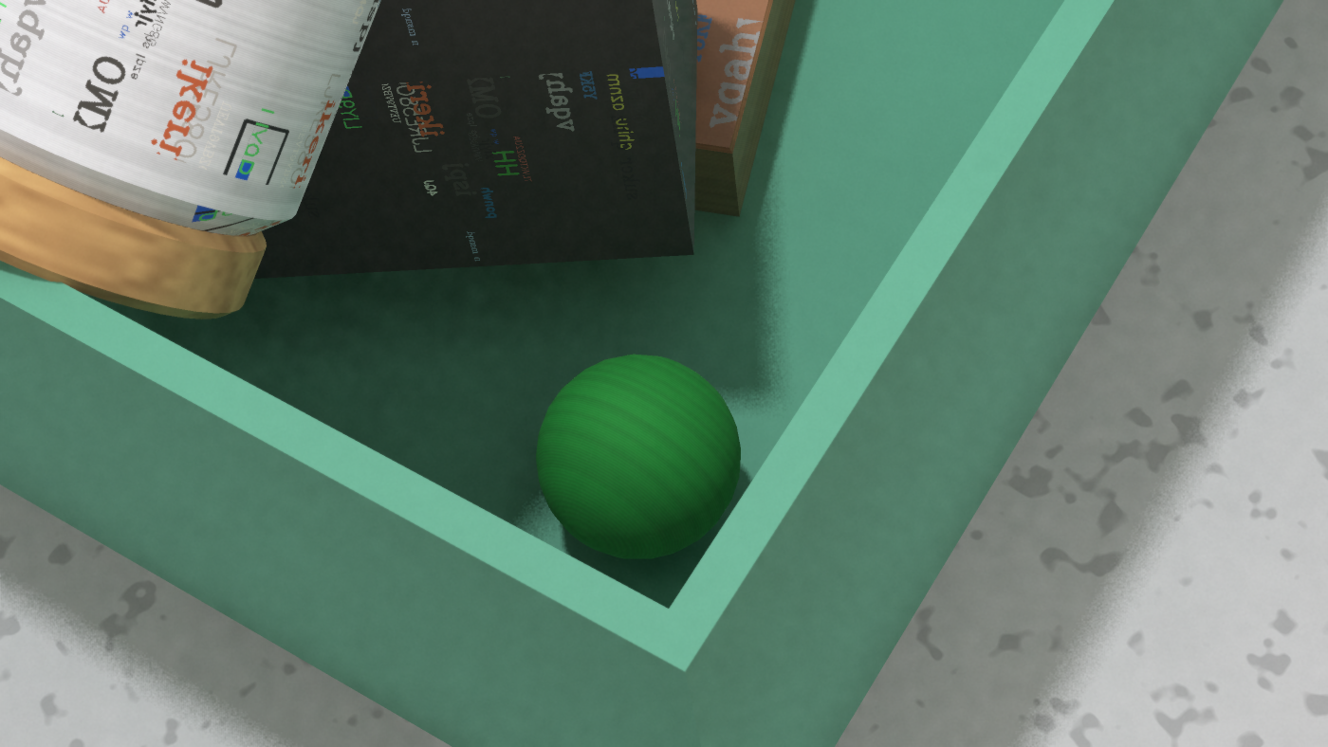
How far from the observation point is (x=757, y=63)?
0.49 m

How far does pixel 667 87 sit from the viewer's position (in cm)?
42.4

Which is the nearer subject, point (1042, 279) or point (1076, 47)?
point (1076, 47)

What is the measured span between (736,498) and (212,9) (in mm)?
161

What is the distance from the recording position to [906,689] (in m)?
0.45

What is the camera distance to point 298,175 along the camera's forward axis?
389 mm

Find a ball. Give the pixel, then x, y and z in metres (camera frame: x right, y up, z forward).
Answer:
(638, 457), at (-0.005, -0.016, 0.438)

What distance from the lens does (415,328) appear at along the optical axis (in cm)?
49.9

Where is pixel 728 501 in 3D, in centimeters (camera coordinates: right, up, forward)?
(1.3, -2.5, 45.4)

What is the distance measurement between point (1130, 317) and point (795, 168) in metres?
0.08

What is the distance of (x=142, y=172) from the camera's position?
36.7 cm

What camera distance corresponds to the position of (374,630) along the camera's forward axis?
414 mm

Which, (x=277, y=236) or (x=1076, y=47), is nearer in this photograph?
(x=1076, y=47)

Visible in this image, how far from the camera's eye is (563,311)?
0.50m

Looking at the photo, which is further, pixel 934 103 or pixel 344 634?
pixel 934 103

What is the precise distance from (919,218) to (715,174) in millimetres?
45

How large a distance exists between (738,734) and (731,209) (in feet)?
0.52

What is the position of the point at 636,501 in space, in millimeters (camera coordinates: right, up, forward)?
(-5, -24, 439)
